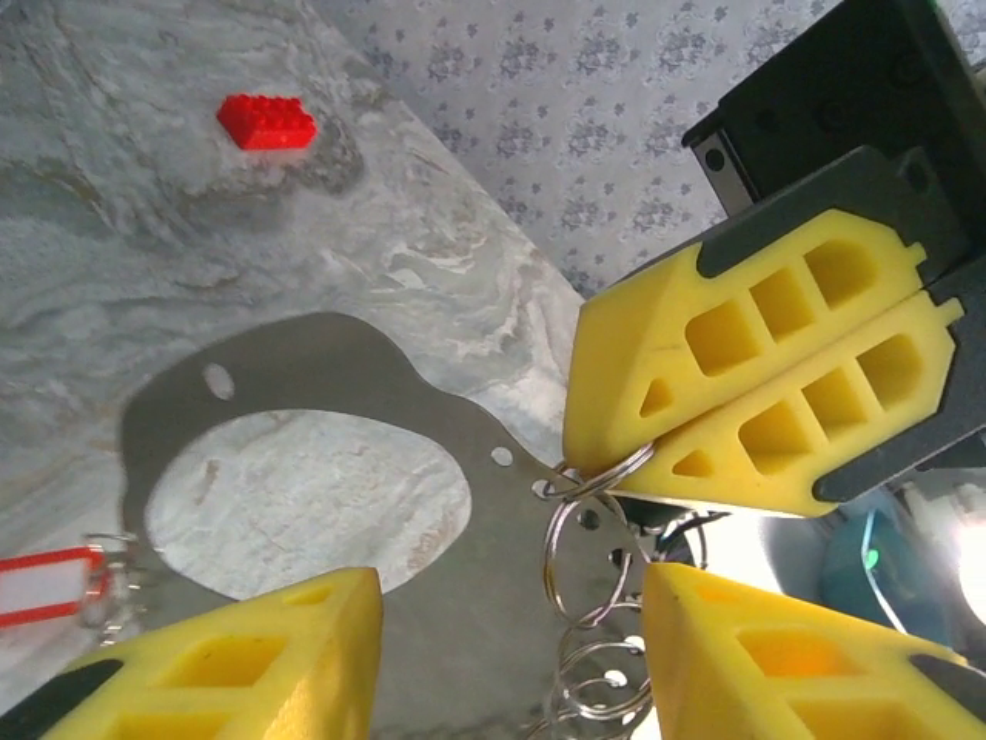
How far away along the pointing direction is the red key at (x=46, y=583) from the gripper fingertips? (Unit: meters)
0.09 m

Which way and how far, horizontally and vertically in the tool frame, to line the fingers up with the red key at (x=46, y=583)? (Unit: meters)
0.17 m left, then 0.09 m down

